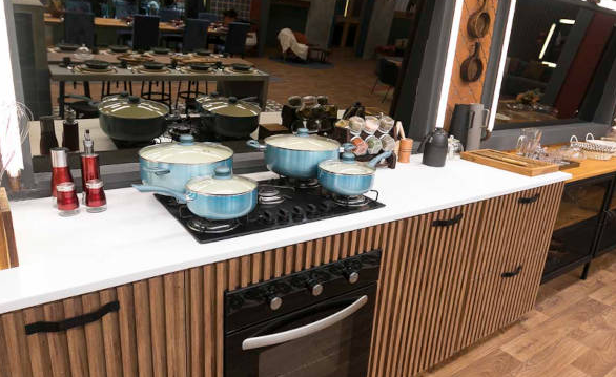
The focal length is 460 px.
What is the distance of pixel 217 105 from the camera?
1.91 m

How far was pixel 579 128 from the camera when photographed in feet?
12.8

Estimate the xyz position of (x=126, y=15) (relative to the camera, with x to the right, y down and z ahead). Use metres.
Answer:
(-0.67, -0.64, 1.74)

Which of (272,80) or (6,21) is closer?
(6,21)

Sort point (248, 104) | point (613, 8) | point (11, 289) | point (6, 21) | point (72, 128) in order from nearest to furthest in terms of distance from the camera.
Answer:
point (11, 289)
point (6, 21)
point (72, 128)
point (248, 104)
point (613, 8)

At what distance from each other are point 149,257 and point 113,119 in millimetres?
748

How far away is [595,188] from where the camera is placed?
294 centimetres

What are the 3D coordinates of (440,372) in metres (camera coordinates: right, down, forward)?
(0.66, 0.91, 2.27)

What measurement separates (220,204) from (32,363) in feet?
1.95

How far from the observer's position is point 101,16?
1669 millimetres

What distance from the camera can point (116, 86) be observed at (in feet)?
5.66

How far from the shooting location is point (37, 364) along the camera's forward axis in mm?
1046

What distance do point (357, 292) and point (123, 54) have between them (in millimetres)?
1226

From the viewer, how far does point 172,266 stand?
1.16 metres

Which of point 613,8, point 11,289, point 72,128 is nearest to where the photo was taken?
point 11,289

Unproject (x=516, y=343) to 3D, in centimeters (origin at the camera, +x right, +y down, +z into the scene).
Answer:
(115, 86, 255)

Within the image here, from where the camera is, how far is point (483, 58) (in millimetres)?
2724

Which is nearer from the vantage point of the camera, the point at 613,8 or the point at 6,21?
the point at 6,21

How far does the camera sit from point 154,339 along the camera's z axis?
1.20m

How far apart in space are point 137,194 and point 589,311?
9.31 ft

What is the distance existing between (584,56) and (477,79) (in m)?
1.67

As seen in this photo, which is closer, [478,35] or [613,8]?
[478,35]

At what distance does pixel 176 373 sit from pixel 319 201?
730 mm
